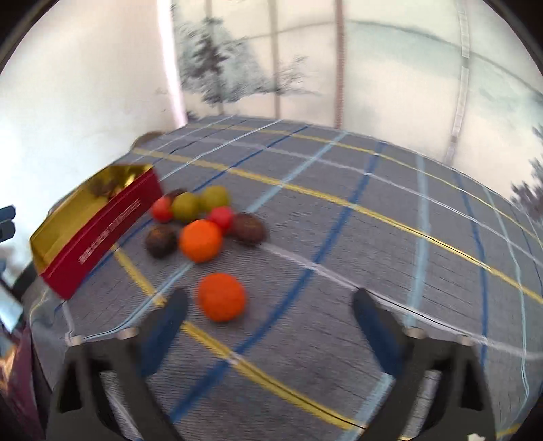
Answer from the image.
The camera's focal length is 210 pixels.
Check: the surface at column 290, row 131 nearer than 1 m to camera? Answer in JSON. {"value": true}
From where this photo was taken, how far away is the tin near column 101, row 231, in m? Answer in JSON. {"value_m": 0.201}
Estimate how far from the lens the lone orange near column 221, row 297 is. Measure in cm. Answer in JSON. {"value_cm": 14.0}
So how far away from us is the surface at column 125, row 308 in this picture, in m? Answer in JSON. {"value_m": 0.157}
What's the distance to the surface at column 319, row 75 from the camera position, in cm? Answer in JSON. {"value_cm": 73.3}
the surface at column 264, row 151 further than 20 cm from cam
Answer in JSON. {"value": true}
